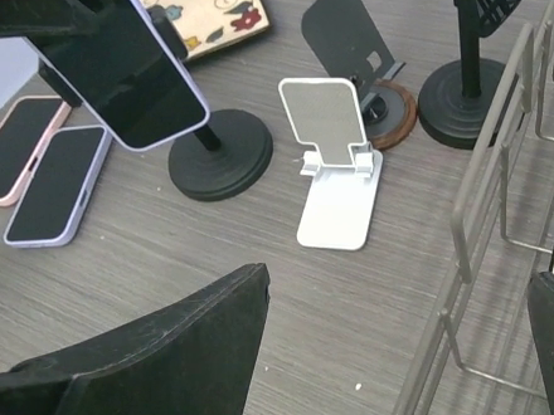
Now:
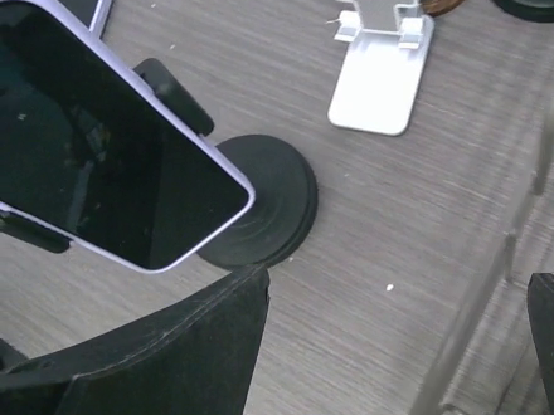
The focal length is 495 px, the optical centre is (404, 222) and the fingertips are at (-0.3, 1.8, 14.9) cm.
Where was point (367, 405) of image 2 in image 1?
out of view
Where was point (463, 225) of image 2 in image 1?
[420, 324]
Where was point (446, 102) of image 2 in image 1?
[398, 219]
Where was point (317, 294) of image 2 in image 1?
[292, 399]
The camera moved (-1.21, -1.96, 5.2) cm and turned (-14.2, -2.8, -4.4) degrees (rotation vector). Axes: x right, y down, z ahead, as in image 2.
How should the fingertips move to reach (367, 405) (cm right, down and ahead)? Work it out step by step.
Match in image 1: out of view, so can't triangulate
Depth ~ 33.9 cm
Right of the camera ~ -2.6 cm
Down from the camera ~ 12.7 cm
From the fingertips = (right, down, depth) - fingertips = (-2.6, 12.7, 33.9) - (-0.3, 1.8, 14.9) = (-2.3, 10.9, 19.0) cm
Between the fingers? no
